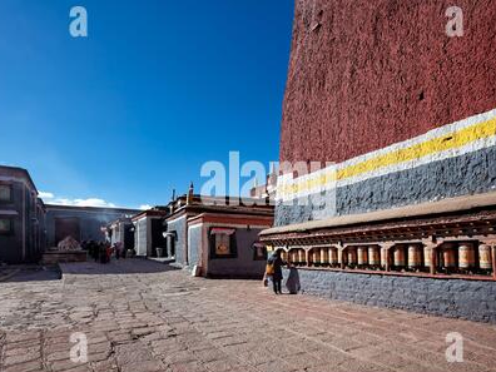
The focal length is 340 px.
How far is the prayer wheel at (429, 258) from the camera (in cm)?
628.5
